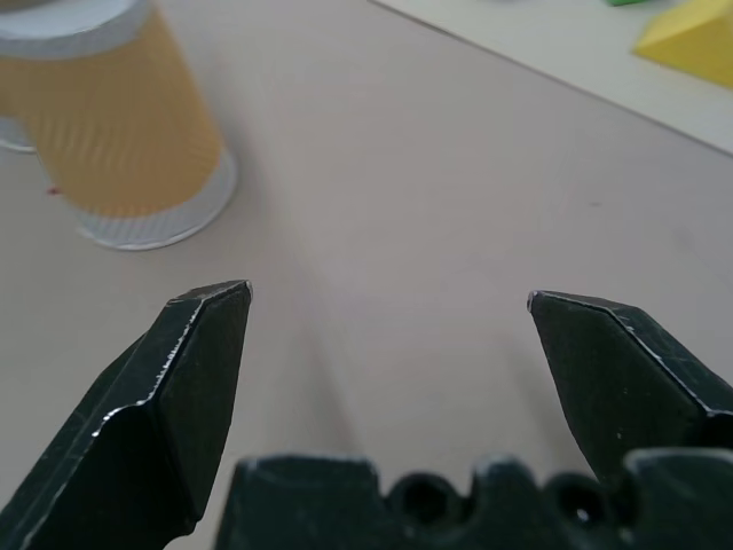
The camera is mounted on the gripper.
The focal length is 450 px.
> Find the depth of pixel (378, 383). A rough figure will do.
163 mm
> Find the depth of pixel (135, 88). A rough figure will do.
147 mm
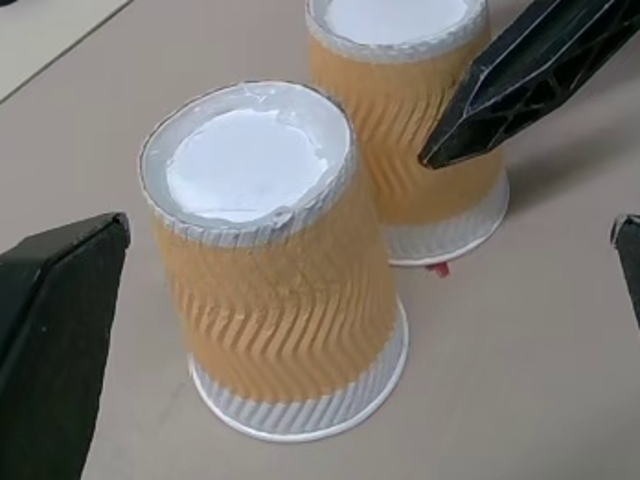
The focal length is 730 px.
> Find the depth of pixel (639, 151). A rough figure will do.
269 mm
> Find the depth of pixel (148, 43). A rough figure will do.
356 mm
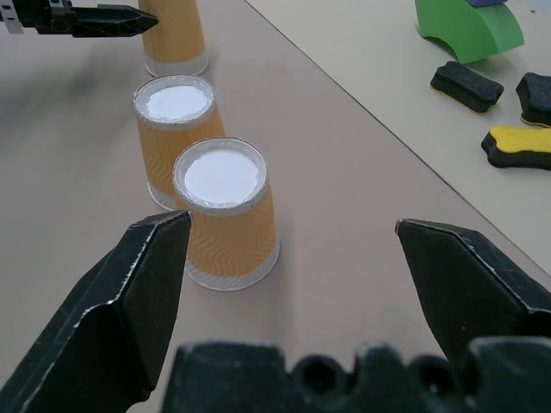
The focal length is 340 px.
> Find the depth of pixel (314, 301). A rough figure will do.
236 mm
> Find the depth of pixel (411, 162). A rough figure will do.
321 mm
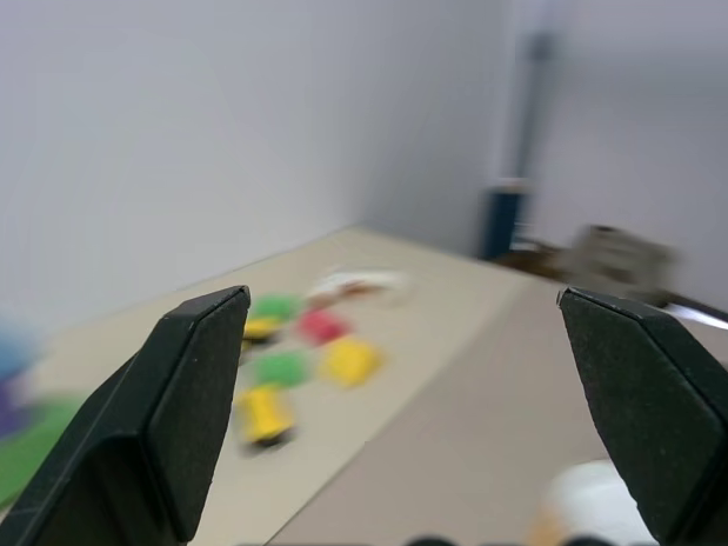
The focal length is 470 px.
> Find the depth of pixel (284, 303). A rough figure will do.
627 mm
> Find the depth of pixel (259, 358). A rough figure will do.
498 mm
